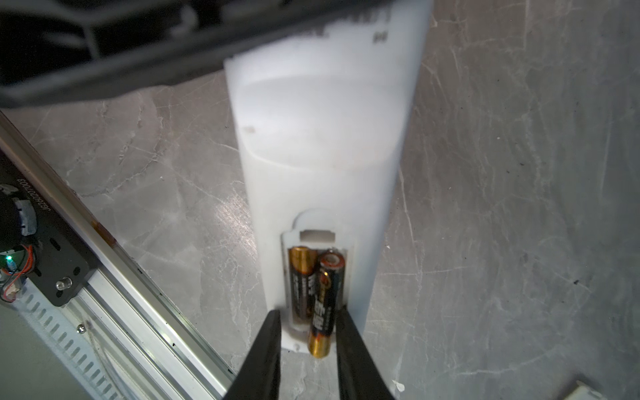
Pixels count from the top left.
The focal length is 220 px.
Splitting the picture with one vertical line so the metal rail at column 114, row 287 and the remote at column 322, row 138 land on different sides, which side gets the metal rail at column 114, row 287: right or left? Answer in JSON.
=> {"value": "left"}
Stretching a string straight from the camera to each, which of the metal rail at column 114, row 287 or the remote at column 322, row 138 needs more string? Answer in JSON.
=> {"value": "the metal rail"}
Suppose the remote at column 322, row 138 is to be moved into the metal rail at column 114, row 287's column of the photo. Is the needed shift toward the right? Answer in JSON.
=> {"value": "no"}
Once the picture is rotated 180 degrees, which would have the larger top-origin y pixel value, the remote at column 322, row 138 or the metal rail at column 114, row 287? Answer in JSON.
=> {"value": "the remote"}
